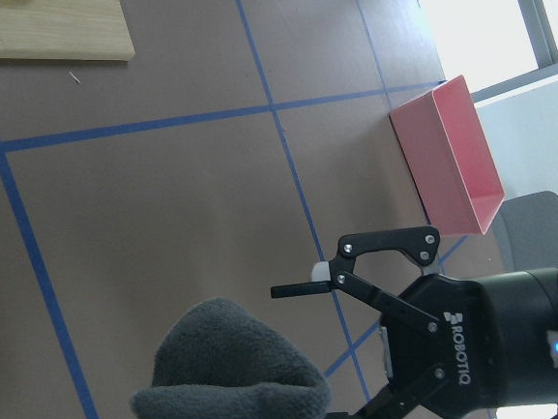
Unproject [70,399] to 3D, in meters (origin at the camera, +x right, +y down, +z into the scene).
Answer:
(-0.185, 0.168, 0.393)

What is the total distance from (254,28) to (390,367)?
58.6 cm

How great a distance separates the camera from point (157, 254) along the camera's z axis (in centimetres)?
48.6

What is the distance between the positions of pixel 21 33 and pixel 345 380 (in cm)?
60.7

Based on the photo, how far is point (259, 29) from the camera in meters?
0.694

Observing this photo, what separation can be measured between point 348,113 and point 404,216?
0.810 ft

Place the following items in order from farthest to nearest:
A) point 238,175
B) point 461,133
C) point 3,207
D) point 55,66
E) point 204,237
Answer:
point 461,133 > point 238,175 > point 204,237 > point 55,66 > point 3,207

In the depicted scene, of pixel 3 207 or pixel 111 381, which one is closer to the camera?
pixel 3 207

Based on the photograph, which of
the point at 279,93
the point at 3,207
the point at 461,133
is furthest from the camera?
the point at 461,133

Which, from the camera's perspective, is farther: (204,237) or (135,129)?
(204,237)

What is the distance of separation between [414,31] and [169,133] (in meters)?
0.880

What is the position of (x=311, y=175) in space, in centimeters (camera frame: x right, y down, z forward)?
(5.3, -5.4, 72.4)

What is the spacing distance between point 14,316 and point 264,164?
1.221 ft

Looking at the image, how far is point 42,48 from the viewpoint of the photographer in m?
0.419

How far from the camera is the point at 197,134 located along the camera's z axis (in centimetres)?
56.2

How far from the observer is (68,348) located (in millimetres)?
400

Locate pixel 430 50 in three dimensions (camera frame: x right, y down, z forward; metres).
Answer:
(0.412, -0.431, 1.233)

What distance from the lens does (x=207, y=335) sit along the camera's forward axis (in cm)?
21.1

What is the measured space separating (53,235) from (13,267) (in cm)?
4.4

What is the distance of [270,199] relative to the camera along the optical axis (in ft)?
2.094

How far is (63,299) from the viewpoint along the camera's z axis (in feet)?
1.329

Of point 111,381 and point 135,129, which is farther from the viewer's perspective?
point 135,129

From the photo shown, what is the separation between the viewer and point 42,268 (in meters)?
0.396
